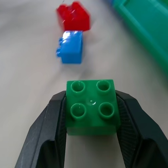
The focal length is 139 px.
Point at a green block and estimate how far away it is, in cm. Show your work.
Location: (92, 107)
Opposite edges: (91, 80), (93, 134)
Apparent span = √((93 - 91)² + (134 - 80)²) = 54 px
Physical span ≈ 3.4 cm
Distance = focal length · physical span / apparent span = 139 · 3.4 / 54 = 8.8 cm
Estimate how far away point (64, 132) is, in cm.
7.3
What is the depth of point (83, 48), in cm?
14.8
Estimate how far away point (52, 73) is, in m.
0.14
